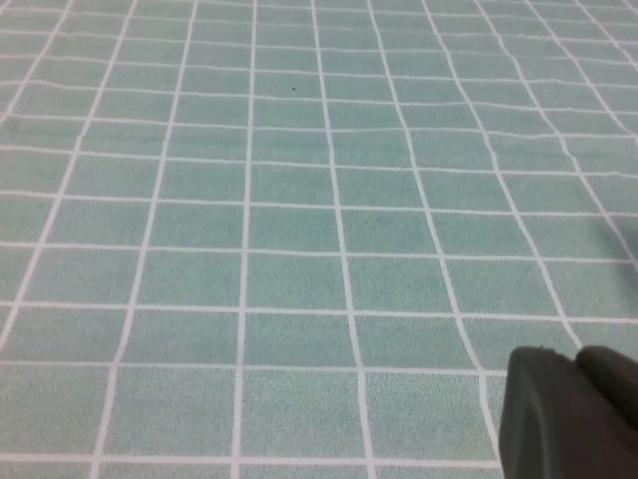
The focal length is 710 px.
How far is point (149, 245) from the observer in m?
0.34

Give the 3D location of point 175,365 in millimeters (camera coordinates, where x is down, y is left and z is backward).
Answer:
(50, 57, -279)

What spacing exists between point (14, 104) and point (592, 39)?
43.4 cm

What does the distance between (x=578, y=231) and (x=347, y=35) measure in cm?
25.6

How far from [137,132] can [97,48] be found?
0.12 m

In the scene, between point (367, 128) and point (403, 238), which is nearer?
point (403, 238)

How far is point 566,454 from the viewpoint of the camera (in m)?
0.08

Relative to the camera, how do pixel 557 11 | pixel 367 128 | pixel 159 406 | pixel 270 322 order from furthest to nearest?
1. pixel 557 11
2. pixel 367 128
3. pixel 270 322
4. pixel 159 406

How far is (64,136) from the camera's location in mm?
405

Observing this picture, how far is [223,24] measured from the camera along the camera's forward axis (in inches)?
21.57

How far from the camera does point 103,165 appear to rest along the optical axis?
1.262ft

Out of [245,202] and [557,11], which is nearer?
[245,202]

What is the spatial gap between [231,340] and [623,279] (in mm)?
189

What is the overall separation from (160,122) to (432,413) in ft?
0.81

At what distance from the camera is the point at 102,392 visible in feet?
0.87

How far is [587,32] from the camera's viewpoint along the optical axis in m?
0.59

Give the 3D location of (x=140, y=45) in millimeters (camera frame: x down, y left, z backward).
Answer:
(-137, 125, -506)

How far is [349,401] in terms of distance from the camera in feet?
0.90

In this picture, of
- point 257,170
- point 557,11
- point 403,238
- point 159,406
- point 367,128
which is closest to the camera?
point 159,406

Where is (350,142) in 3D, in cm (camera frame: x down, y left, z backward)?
(-5.8, -1.9, -42.7)

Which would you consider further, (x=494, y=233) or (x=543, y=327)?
(x=494, y=233)

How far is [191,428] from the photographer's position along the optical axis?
0.840 feet

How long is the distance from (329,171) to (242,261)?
0.304ft
